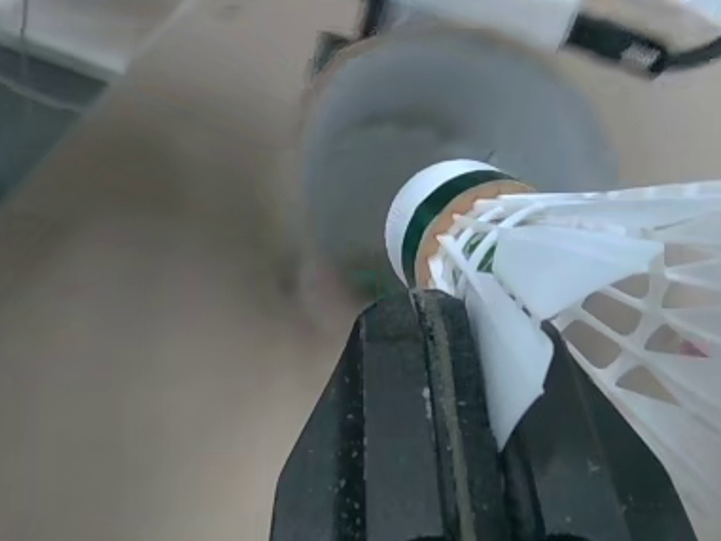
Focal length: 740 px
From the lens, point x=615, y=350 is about 10.9 cm away.
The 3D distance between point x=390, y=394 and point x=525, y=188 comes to 7.0 cm.
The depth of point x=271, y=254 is 28.6 cm.
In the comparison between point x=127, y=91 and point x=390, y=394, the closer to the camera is point x=390, y=394.
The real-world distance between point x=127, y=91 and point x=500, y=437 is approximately 29.2 cm.
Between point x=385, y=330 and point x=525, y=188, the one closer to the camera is point x=385, y=330.
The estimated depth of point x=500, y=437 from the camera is 6.5 cm.
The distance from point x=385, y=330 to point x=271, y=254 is 21.3 cm.
